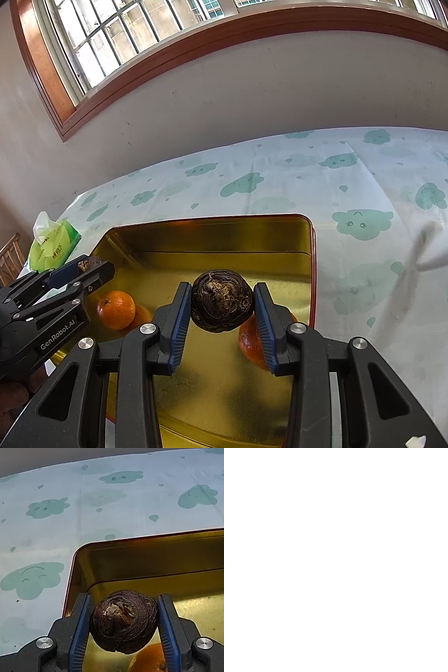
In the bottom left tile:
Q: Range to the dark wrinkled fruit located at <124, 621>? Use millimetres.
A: Roughly 103mm from the viewpoint.
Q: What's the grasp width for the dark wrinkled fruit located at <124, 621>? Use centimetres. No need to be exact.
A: The dark wrinkled fruit located at <124, 621>: about 3cm.
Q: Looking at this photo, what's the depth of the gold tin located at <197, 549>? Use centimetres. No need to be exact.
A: It's roughly 18cm from the lens.
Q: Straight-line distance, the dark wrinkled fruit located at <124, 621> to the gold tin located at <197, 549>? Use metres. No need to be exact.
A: approx 0.10m
